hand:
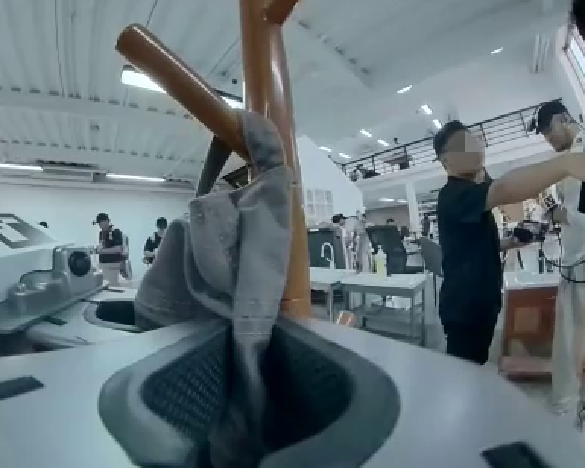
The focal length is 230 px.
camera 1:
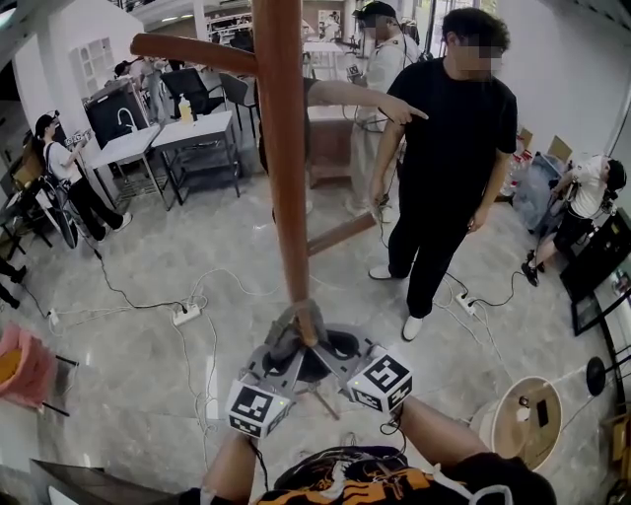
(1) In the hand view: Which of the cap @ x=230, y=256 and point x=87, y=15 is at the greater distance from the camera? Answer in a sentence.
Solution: Of the cap @ x=230, y=256 and point x=87, y=15, the one sitting further away is point x=87, y=15.
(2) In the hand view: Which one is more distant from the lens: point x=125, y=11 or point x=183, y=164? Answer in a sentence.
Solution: Comparing how far point x=125, y=11 and point x=183, y=164 are from the camera, the farther is point x=183, y=164.
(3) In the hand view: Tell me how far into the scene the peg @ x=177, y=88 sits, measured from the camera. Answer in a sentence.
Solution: The camera is separated from the peg @ x=177, y=88 by 8.0 centimeters.
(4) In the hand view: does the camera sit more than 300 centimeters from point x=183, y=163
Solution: Yep
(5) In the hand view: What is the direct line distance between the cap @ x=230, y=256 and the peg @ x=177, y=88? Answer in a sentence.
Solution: In the real scene, the cap @ x=230, y=256 and the peg @ x=177, y=88 are separated by 7.9 centimeters, point to point.
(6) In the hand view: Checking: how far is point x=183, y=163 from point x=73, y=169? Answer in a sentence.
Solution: distance from point x=183, y=163 to point x=73, y=169 is roughly 226.5 centimeters
